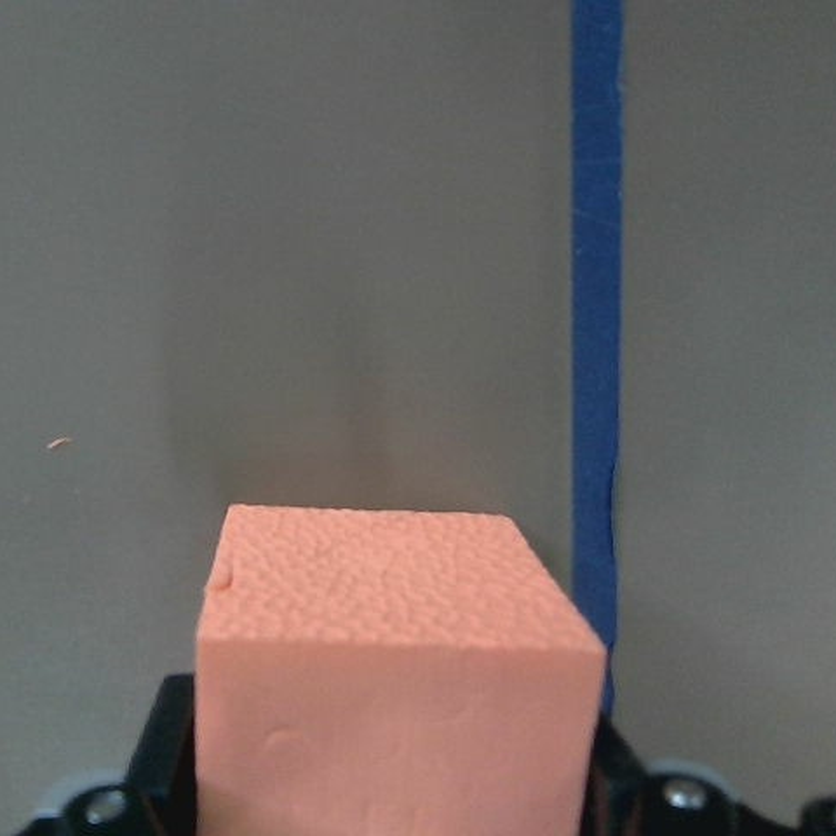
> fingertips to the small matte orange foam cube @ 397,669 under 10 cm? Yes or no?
yes
